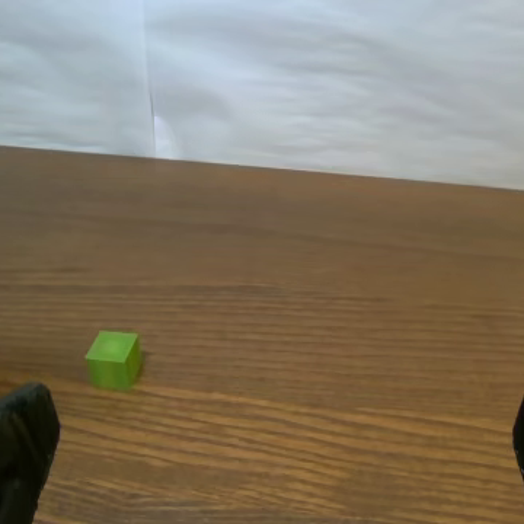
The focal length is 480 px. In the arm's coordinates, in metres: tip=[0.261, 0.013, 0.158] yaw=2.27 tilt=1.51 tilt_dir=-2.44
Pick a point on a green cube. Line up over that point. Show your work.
Green cube: at (112, 358)
Going straight down, the gripper lands: below the picture
Offset right in the picture ≈ -0.107 m
Offset up in the picture ≈ 0.160 m
Picture right, in the arm's axes = (cos(yaw), sin(yaw)) = (cos(2.27), sin(2.27)) = (-0.644, 0.765)
Picture up, in the arm's axes = (-sin(yaw), cos(yaw)) = (-0.765, -0.644)
Move = offset right × picture right + offset up × picture up = -0.107 × (-0.644, 0.765) + 0.160 × (-0.765, -0.644) = (-0.053, -0.185) m
New position = tip + move = (0.261, 0.013) + (-0.053, -0.185) = (0.208, -0.172) m
Length of the move = √((-0.053)² + (-0.185)²) = 0.192 m
Lined up before the move (within 0.02 m)? 0.192 ≥ 0.02, so no
